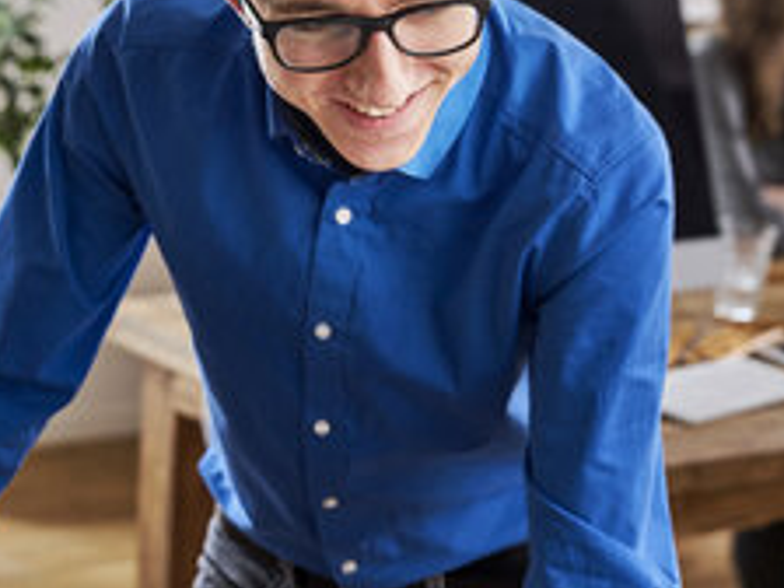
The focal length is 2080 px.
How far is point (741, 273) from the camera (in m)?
2.822
